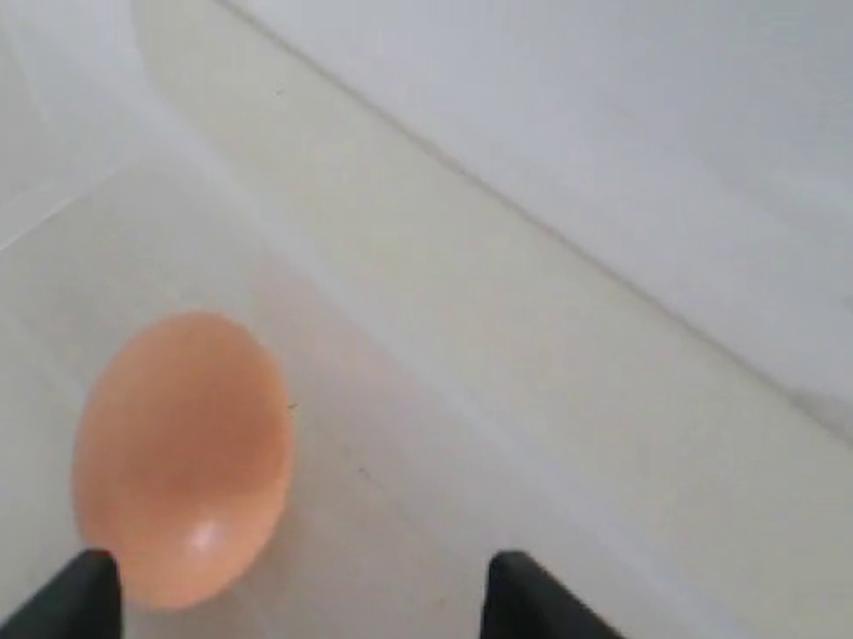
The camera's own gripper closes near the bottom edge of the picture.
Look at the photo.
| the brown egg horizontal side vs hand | Left. |
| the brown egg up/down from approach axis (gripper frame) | Up 0.6 cm. |
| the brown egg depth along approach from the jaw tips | 4.3 cm. |
